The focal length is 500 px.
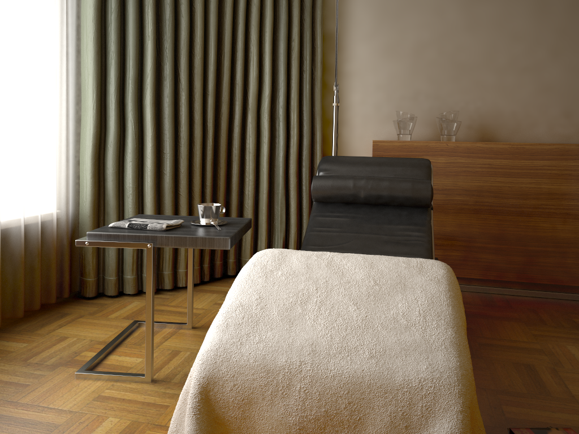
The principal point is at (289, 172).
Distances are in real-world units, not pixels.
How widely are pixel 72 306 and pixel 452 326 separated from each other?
6.76 feet

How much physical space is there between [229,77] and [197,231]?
145cm

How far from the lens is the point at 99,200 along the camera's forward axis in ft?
8.86

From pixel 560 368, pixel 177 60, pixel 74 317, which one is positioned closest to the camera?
pixel 560 368

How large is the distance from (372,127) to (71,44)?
77.8 inches

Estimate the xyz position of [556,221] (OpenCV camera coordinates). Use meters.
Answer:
(1.53, 0.29, 2.86)

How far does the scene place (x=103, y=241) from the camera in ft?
5.71

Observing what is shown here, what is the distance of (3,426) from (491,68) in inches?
126

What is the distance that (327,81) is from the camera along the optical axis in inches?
140

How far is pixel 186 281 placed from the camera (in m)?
2.89

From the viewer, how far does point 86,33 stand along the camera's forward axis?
2.59 meters

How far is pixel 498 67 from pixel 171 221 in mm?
2465

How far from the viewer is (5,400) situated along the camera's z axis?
1602 millimetres

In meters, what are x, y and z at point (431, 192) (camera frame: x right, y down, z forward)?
(0.65, 0.09, 2.28)

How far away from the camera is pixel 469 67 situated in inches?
132

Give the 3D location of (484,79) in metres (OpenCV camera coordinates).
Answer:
(1.30, -0.61, 3.33)

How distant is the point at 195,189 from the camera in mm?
2931

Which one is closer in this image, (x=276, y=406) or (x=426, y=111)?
(x=276, y=406)

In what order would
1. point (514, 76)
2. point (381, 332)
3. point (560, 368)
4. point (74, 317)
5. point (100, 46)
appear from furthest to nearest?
point (514, 76), point (100, 46), point (74, 317), point (560, 368), point (381, 332)

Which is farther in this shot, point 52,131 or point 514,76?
point 514,76

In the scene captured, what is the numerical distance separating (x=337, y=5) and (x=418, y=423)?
6.93 ft

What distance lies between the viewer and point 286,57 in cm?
322

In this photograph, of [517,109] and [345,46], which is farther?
[345,46]
